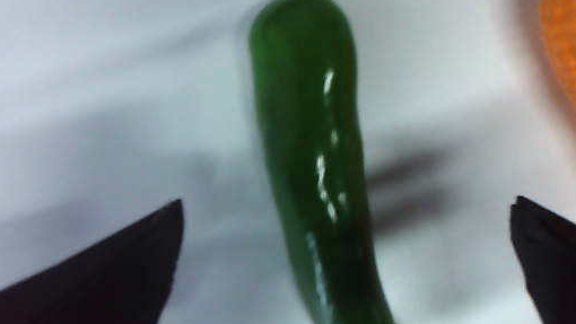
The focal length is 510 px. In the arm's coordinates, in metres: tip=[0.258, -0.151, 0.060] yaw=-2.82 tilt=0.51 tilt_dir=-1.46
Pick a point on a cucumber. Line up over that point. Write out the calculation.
Cucumber: pixel (319, 168)
Going straight down, the gripper lands at: (343, 213)
Offset right in the picture ≈ -0.007 m
Offset up in the picture ≈ 0.013 m
Picture right, in the arm's axes = (cos(yaw), sin(yaw)) = (cos(-2.82), sin(-2.82)) = (-0.949, -0.316)
Picture up, in the arm's axes = (-sin(yaw), cos(yaw)) = (0.316, -0.949)
Move = offset right × picture right + offset up × picture up = -0.007 × (-0.949, -0.316) + 0.013 × (0.316, -0.949) = (0.011, -0.010) m
Goal = tip + move = (0.258, -0.151) + (0.011, -0.010) = (0.269, -0.161) m
Distance to move = √(0.011² + (-0.010)²) = 0.015 m
Lined up before the move (within 0.02 m)? 0.015 < 0.02, so yes
